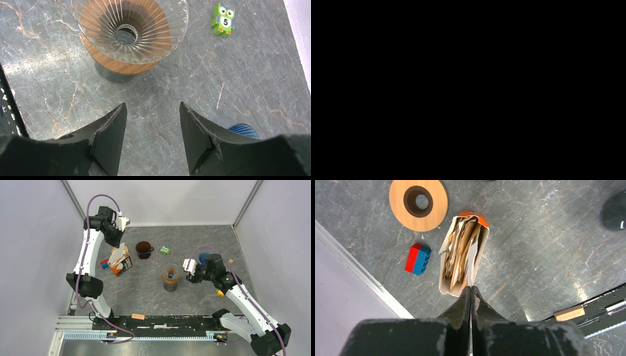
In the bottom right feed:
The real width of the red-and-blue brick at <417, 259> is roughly 45mm.
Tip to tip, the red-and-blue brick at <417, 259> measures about 71mm.
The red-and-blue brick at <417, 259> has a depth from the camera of 367mm.
